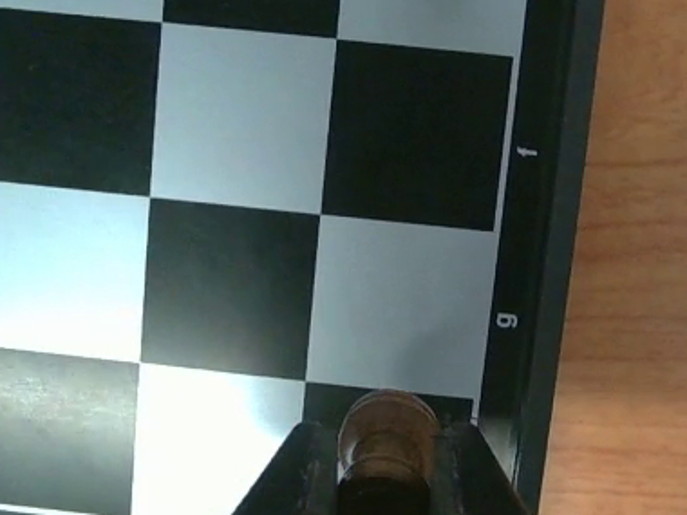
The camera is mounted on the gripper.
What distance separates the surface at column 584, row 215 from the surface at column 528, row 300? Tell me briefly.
2.6 cm or so.
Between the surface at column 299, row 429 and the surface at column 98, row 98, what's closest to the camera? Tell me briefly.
The surface at column 299, row 429 is nearer.
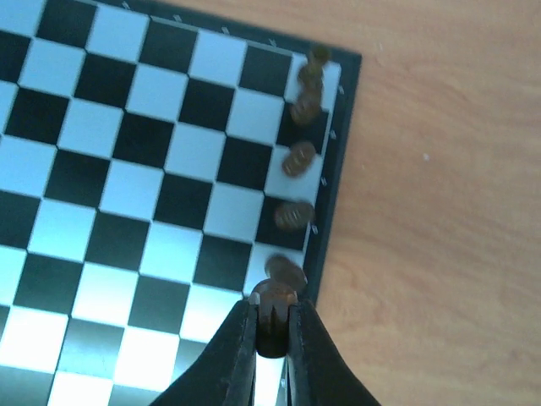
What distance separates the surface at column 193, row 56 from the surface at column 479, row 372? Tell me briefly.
29.3 cm or so.
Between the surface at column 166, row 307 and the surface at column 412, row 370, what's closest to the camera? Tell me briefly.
The surface at column 166, row 307 is nearer.
